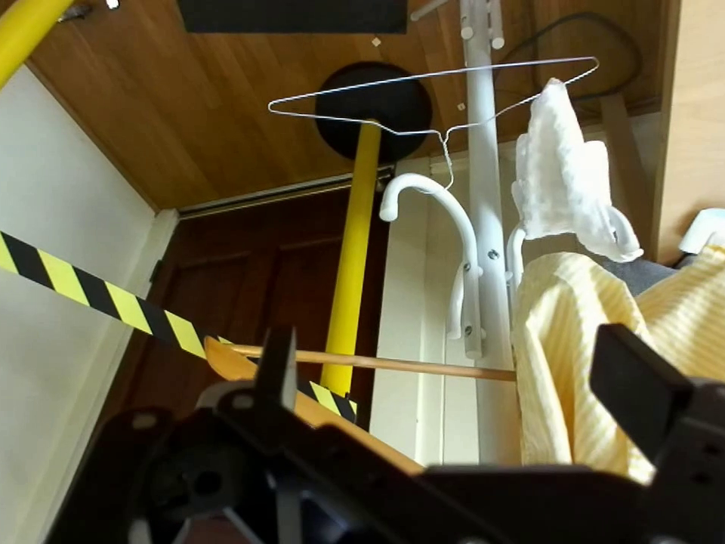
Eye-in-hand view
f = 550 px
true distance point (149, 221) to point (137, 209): 7.1cm
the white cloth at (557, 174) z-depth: 60.9cm
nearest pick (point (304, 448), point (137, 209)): point (304, 448)
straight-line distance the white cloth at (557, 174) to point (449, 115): 109.9cm
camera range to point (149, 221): 205.5cm
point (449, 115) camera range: 164.8cm
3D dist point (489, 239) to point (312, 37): 106.8cm
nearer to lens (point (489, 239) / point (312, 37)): point (489, 239)
